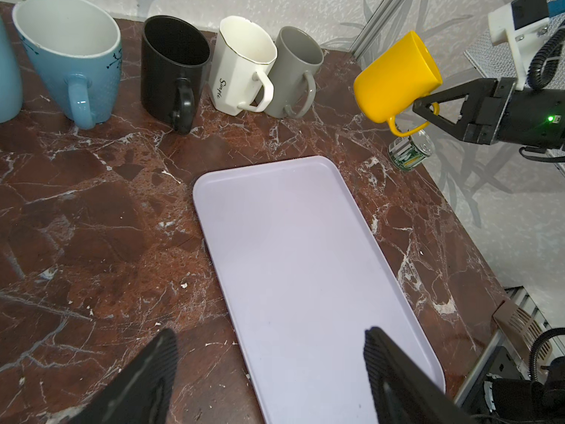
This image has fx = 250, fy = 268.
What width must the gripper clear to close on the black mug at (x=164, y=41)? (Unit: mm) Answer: 77 mm
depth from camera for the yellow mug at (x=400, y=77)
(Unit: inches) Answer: 13.2 in
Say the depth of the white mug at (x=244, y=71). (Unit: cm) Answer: 33.7 cm
